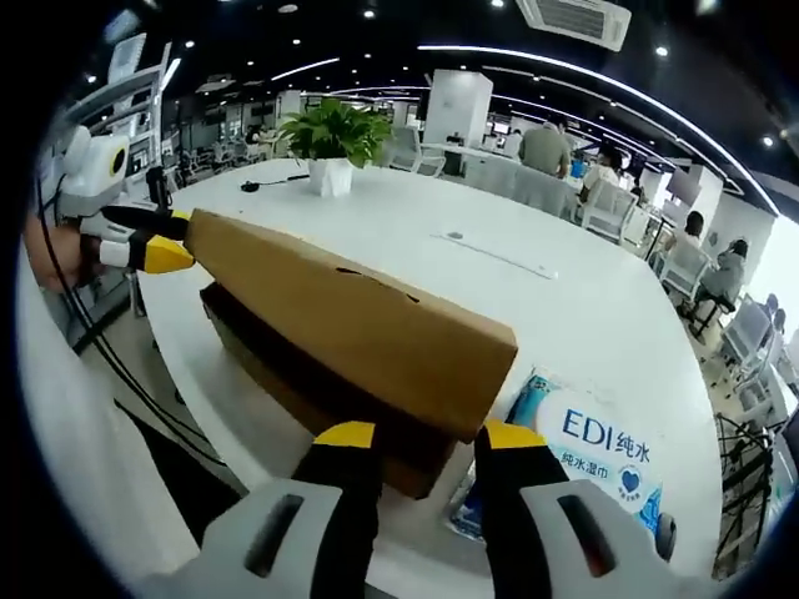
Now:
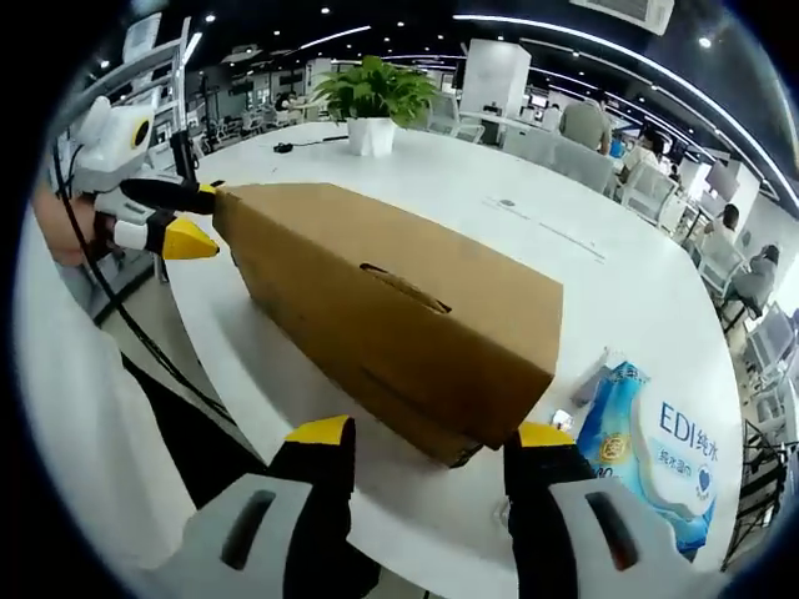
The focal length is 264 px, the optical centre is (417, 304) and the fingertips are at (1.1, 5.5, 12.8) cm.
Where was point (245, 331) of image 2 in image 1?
[218, 381]
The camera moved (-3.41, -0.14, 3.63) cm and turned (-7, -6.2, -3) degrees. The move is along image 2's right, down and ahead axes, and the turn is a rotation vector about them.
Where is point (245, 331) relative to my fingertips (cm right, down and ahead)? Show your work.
In image 1: (218, 381)
Lens distortion: too large to triangulate
Depth by eye ≈ 24.6 cm
Right of the camera ≈ -19.1 cm
Down from the camera ≈ 2.9 cm
Offset = (right, down, depth) − fingertips = (-19.1, 2.9, 24.6) − (1.1, 5.5, 12.8) = (-20.2, -2.6, 11.8) cm
Between the fingers? no
